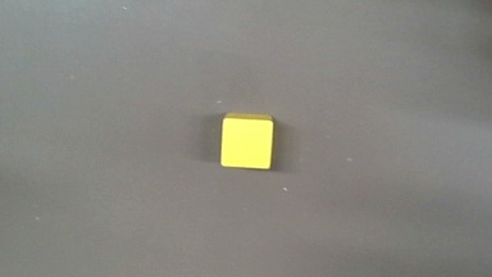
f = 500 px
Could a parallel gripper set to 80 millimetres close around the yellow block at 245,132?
Yes.
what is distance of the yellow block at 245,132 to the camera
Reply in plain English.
The distance between the lens and the yellow block at 245,132 is 19.8 inches.
